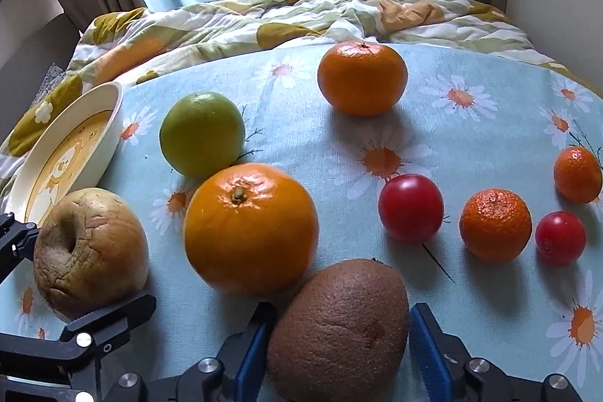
### If the large orange located at (251, 230) were pushed straight away from the red cherry tomato located at (411, 203), which way would it move from the camera's view, right or left?
Left.

### To check whether a tray fits between them, you run a ruler from the large orange located at (251, 230) toward the red cherry tomato located at (411, 203). Which way in the picture does it point, left or right?
Right.

